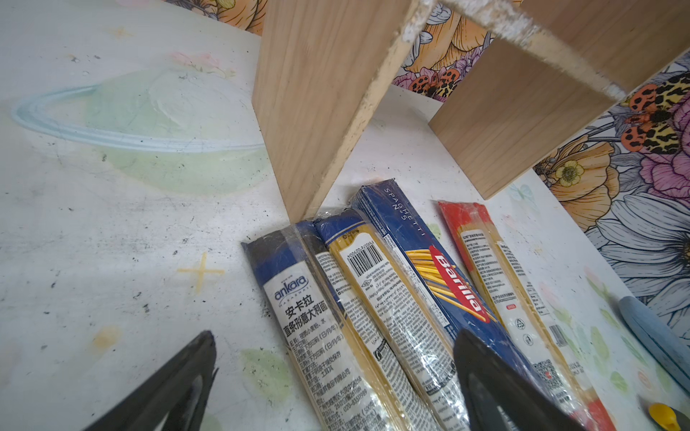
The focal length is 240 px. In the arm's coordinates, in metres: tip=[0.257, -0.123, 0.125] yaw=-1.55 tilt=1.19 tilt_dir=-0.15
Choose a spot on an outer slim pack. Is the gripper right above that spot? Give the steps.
Outer slim pack: pixel (456, 306)
Spot straight below the gripper: (272, 383)
Gap right in the image ≈ 0.158 m
Gap up in the image ≈ 0.059 m
Image right, in the arm's axes = (cos(yaw), sin(yaw)) = (cos(-1.55), sin(-1.55)) = (0.021, -1.000)
Image up, in the arm's axes = (-sin(yaw), cos(yaw)) = (1.000, 0.021)
Move = gap right × image right + gap up × image up = 0.158 × (0.021, -1.000) + 0.059 × (1.000, 0.021) = (0.062, -0.157) m
New position = tip + move = (0.257, -0.123) + (0.062, -0.157) = (0.319, -0.280) m
Distance to move = √(0.062² + (-0.157)²) = 0.169 m
Lined up (within 0.02 m)? 0.169 ≥ 0.02, so no
